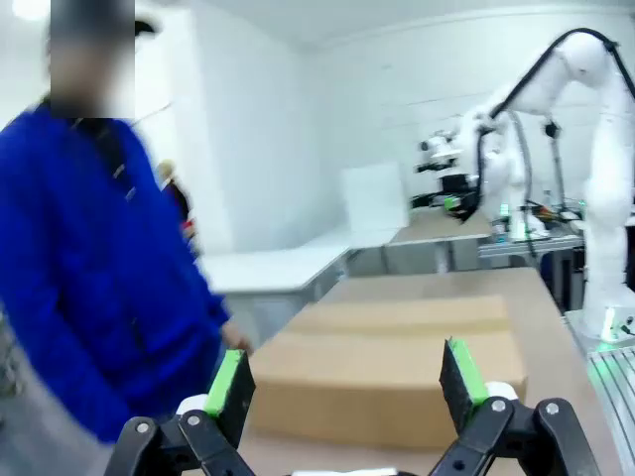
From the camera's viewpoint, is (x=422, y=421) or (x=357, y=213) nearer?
(x=422, y=421)

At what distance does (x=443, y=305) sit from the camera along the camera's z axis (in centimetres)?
52.9

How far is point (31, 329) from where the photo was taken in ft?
1.193

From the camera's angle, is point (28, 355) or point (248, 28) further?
point (248, 28)

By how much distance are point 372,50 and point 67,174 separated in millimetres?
3118

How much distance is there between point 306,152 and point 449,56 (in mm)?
1553

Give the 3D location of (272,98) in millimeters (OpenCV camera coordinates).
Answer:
(-327, -1051, 2462)

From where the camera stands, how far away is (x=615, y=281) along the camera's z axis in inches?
24.26

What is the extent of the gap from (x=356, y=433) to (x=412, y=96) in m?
3.068

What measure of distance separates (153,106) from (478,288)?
97.83 inches

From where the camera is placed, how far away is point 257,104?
2.278 meters

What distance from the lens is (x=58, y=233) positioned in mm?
425

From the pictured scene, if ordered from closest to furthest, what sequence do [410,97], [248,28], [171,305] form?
[171,305]
[248,28]
[410,97]

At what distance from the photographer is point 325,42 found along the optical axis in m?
3.044

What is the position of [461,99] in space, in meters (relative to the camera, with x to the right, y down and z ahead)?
(1.255, -1.249, 2.791)

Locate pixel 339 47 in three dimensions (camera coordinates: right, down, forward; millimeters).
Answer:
(208, -1824, 3008)

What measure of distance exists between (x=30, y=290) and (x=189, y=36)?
183.2 centimetres

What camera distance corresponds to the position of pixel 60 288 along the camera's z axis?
17.07 inches

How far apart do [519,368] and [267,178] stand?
213.2cm

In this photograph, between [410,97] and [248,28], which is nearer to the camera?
[248,28]

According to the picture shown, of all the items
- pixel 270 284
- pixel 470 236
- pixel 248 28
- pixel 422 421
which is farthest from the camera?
pixel 248 28

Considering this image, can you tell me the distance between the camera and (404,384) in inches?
13.91

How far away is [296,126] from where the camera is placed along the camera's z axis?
277.1 cm
